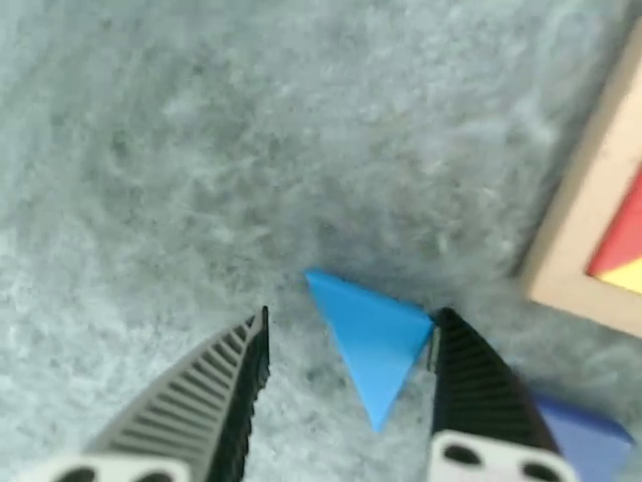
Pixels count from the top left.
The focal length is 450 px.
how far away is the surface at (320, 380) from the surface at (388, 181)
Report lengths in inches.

2.2 in

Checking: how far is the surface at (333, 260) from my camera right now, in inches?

4.3 in

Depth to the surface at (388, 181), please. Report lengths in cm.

10.2 cm

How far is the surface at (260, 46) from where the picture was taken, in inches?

3.7 in

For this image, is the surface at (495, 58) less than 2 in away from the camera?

no

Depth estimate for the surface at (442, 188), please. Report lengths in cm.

10.2 cm

